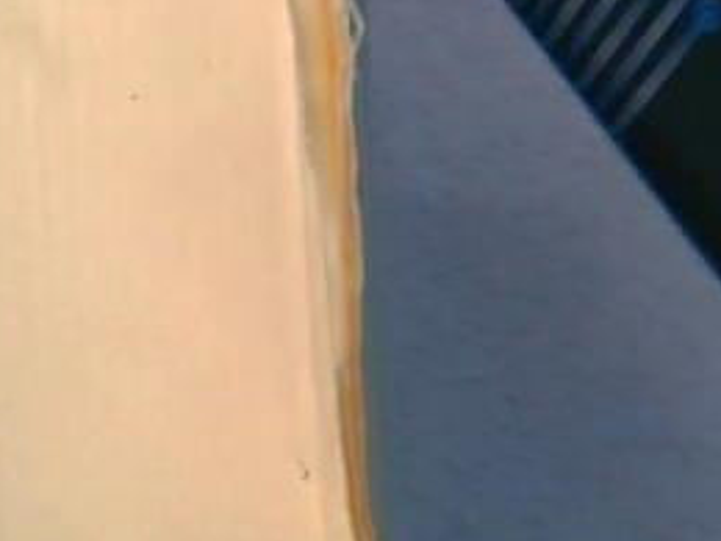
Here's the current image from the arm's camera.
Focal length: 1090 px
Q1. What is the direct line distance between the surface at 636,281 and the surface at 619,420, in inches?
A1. ~3.5 inches.

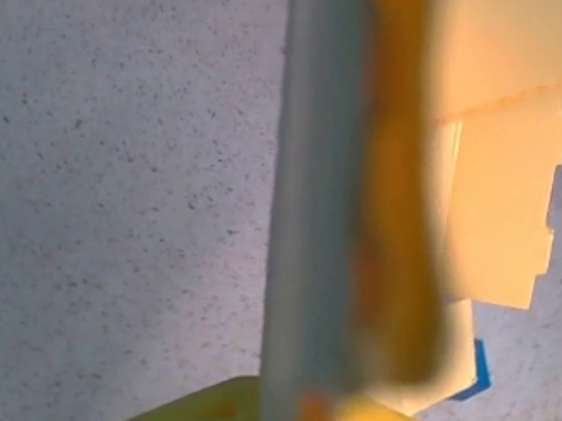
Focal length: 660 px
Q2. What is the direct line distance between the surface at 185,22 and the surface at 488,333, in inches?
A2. ~13.4 inches.

